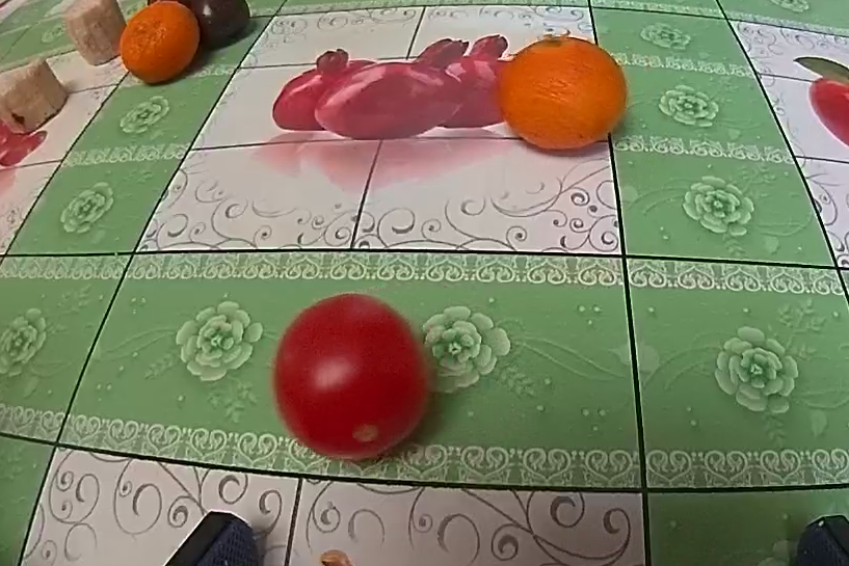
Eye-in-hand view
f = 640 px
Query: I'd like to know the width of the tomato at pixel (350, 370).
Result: It measures about 28 millimetres.
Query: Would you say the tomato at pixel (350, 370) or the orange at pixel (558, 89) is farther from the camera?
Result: It's the orange.
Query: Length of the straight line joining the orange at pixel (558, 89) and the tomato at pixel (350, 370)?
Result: Looks like 95 millimetres.
